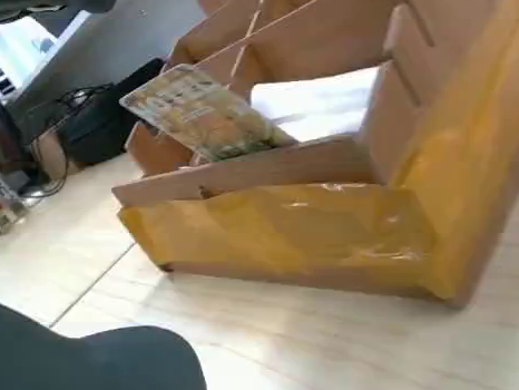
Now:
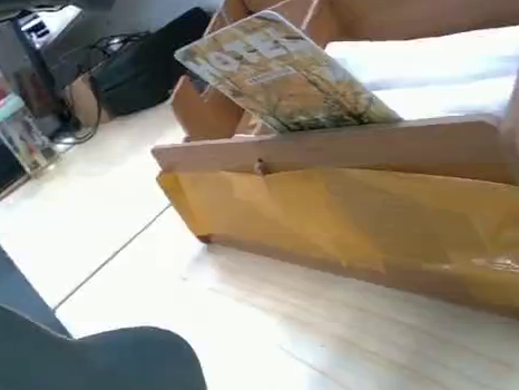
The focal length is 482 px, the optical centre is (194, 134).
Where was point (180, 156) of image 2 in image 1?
[136, 191]
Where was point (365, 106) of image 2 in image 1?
[270, 133]
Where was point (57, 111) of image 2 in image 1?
[25, 167]
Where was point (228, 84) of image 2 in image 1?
[165, 122]
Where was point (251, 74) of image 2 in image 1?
[182, 113]
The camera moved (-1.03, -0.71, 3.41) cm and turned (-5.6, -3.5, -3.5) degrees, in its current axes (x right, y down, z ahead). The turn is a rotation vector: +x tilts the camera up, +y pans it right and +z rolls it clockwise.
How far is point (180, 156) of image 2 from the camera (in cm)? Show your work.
Match in image 1: (136, 191)
Lens distortion: small
With the camera's turn undone = (136, 191) rotated by (5.6, 3.5, 3.5) degrees = (164, 141)
Parallax in x = 164 - 180 = -16 px
Pixels from centre = 164 - 194 = -30 px
Depth = (focal length · move right - pixels from centre · move ahead) / parallax = (482 · (-1.03) - (-30) · 3.41) / (-16) = (-496.46 - (-102.3)) / (-16) = -394.16 / (-16) = 24.6 cm
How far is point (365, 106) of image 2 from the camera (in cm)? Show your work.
Match in image 1: (270, 133)
Lens distortion: small
With the camera's turn undone = (270, 133) rotated by (5.6, 3.5, 3.5) degrees = (302, 91)
Parallax in x = 302 - 365 = -63 px
Pixels from centre = 302 - 194 = 108 px
Depth = (focal length · move right - pixels from centre · move ahead) / parallax = (482 · (-1.03) - 108 · 3.41) / (-63) = (-496.46 - 368.28) / (-63) = -864.74 / (-63) = 13.7 cm
